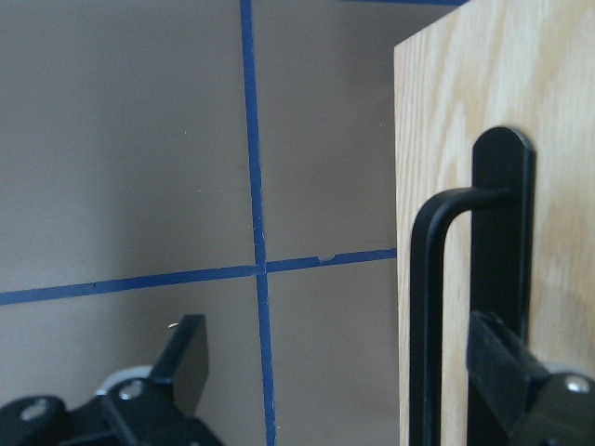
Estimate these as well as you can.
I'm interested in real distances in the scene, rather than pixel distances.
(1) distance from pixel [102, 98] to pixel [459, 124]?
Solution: 27.2 cm
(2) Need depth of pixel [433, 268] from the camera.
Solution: 14.9 cm
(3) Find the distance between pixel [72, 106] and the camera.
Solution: 33.9 cm
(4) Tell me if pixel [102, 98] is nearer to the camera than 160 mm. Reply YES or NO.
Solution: NO
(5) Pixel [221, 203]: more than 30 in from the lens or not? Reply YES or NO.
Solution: NO
